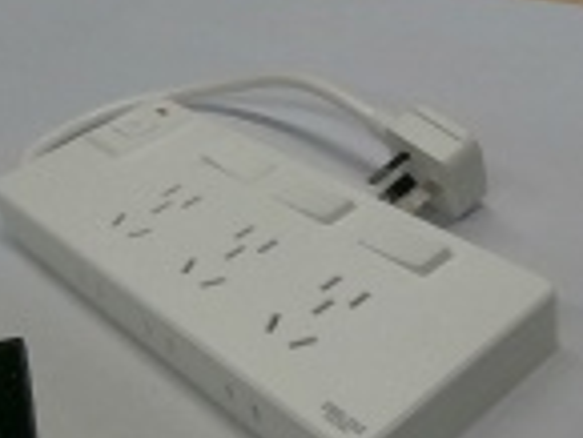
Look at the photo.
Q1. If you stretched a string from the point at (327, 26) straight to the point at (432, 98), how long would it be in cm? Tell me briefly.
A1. My estimate is 10.9 cm.

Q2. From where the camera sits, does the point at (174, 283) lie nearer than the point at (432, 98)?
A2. yep

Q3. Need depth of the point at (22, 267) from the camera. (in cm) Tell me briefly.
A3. It's roughly 35.1 cm from the lens.

